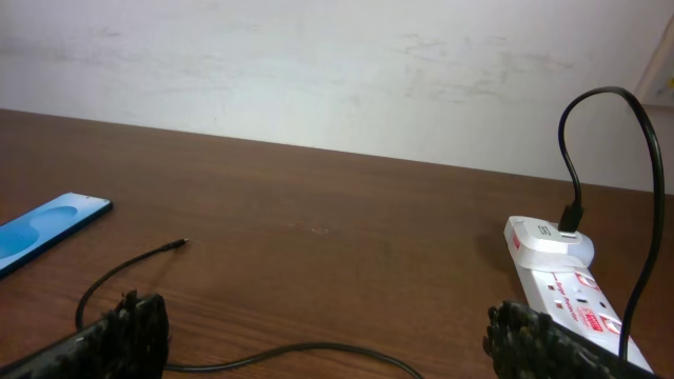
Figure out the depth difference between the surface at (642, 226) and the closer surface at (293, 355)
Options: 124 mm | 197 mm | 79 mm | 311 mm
197 mm

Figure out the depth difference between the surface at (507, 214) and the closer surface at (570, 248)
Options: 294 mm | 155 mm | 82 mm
155 mm

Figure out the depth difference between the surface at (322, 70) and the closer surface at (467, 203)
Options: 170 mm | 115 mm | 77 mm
77 mm

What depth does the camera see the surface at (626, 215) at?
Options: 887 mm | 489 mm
489 mm

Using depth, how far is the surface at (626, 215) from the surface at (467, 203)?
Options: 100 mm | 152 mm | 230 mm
230 mm

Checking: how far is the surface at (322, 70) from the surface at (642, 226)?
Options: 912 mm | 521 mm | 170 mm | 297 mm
521 mm

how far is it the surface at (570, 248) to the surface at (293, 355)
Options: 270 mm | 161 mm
270 mm

